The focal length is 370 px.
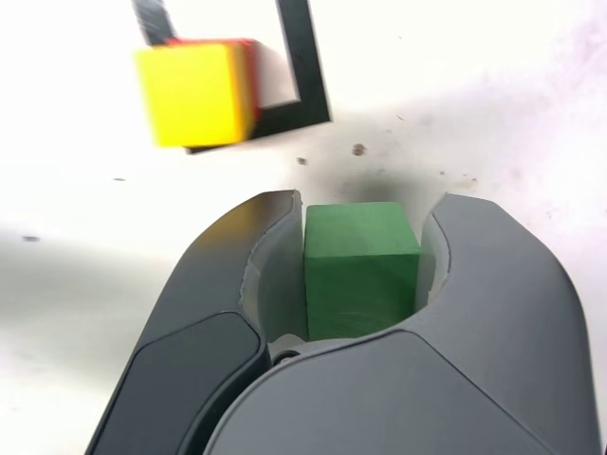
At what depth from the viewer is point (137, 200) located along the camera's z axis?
26.2 cm

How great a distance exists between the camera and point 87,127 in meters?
0.239

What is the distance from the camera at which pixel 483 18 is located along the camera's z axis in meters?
0.213

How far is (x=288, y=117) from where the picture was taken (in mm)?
237

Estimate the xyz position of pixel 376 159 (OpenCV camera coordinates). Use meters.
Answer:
(0.051, -0.046, 0.251)

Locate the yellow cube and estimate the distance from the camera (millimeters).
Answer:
[192,93], 155 millimeters

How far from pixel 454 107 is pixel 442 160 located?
0.115 ft

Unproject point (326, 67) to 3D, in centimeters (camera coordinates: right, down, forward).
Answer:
(1.6, -9.8, 22.4)

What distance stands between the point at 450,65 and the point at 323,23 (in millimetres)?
81

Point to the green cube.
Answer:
(360, 266)

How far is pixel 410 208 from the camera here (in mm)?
267

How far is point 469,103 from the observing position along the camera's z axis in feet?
0.769

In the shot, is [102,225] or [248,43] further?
[102,225]

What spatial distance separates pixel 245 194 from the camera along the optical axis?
0.261 m

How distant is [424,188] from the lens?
260 millimetres

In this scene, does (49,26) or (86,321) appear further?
(86,321)

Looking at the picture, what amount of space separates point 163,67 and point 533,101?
221 mm

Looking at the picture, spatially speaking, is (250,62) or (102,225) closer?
(250,62)

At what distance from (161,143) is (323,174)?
119 mm
